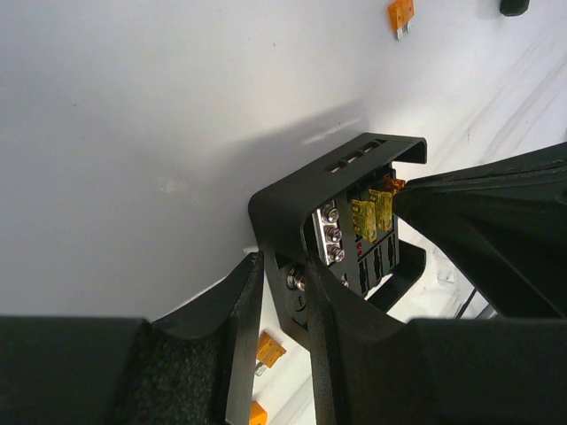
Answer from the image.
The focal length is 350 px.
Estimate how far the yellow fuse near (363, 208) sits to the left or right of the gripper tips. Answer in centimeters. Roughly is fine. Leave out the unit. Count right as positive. +4
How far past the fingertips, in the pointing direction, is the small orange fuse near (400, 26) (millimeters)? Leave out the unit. 107
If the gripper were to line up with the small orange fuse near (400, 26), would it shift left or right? right
